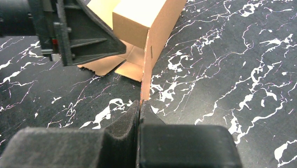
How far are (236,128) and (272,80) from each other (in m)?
0.10

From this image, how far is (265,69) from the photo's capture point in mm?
241

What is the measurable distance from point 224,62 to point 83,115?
240 mm

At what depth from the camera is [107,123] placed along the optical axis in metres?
0.22

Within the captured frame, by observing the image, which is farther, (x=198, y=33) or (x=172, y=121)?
(x=198, y=33)

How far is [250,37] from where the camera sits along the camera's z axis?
0.27 meters

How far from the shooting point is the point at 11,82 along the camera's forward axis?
0.26 metres

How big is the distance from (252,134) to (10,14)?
304mm

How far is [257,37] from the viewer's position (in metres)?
0.27

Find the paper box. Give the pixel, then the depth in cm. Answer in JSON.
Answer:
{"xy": [164, 21], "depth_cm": 21.4}

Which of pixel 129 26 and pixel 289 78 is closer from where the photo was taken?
pixel 129 26

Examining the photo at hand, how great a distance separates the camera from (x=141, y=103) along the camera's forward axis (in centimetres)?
13.1

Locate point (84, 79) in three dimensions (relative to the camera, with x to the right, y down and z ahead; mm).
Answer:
(-108, -11, 252)

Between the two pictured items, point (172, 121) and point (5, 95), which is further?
point (5, 95)

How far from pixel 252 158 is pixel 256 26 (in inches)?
9.27

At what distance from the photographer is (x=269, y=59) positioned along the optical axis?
0.820ft

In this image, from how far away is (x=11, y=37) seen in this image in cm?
30.6

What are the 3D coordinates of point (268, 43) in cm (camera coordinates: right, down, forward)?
(21.1, -7.4, 26.4)
